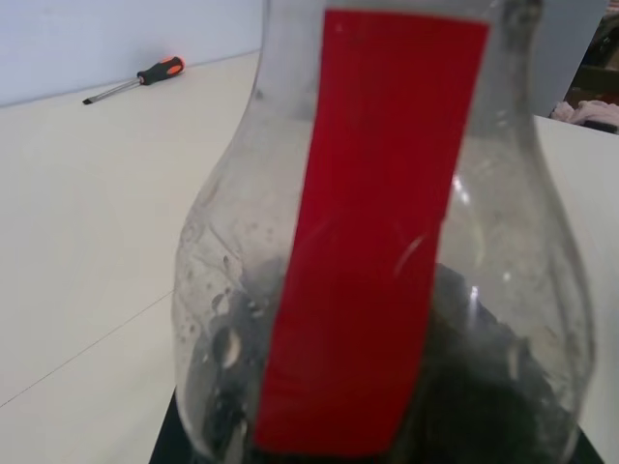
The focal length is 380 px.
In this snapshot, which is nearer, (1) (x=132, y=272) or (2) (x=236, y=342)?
(2) (x=236, y=342)

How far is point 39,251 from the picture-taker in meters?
0.281

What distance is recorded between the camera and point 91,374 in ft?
0.682

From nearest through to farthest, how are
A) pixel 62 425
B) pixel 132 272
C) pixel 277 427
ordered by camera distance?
pixel 277 427 < pixel 62 425 < pixel 132 272

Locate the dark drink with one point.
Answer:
[484,388]

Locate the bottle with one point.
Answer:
[386, 242]

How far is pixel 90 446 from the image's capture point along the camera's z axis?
0.179 metres

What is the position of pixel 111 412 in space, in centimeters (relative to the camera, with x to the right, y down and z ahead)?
(-10.2, 9.2, 19.3)

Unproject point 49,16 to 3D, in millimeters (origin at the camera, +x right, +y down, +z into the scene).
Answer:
(-329, -276, 475)

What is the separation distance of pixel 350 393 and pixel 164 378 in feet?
0.575

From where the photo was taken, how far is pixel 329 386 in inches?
2.68

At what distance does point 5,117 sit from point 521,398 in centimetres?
60.5

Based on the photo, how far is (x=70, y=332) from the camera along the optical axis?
0.749ft

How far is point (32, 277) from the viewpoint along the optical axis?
260 millimetres

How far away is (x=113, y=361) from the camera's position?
215 millimetres

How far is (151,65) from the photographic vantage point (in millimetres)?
615

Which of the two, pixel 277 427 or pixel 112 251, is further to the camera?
pixel 112 251

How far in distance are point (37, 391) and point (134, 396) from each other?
5.2cm
